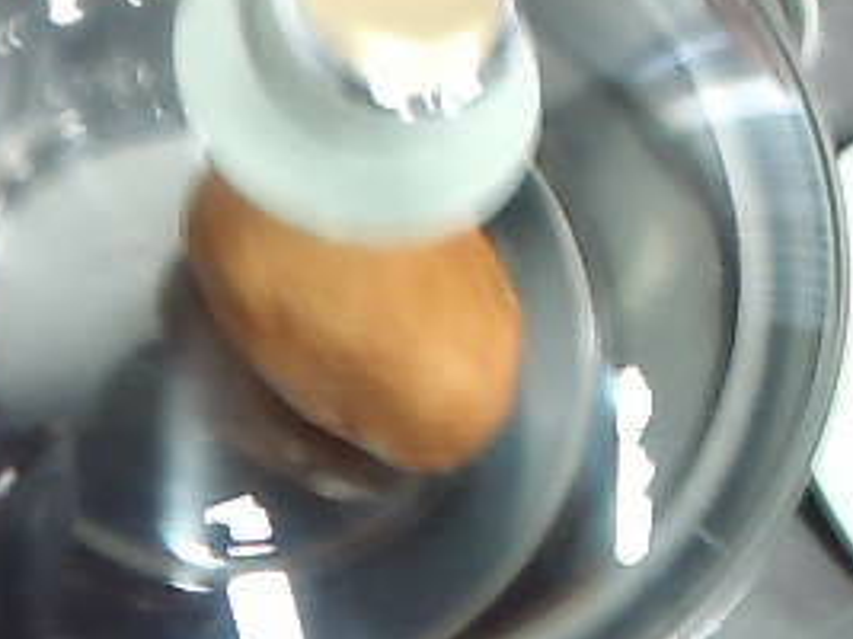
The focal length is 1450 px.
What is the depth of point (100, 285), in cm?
37.6
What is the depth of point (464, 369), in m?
0.334
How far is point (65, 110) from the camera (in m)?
0.381
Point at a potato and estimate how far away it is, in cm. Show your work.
Location: (388, 346)
Endpoints: (204, 299), (516, 366)
Size in the image = √((516 − 204)² + (366 − 299)²) = 319 px
Real size ≈ 7.6 cm
Depth = focal length × real size ÷ size in the image = 1450 × 7.6 ÷ 319 = 34.5 cm
